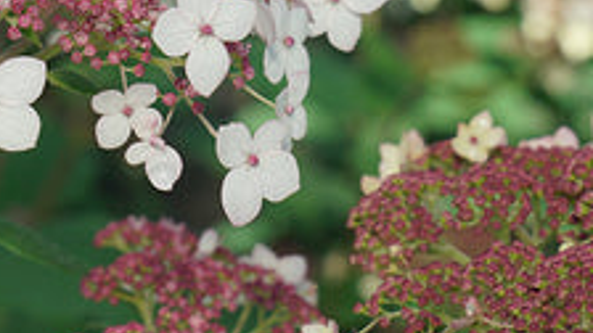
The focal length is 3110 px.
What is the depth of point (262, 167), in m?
0.595
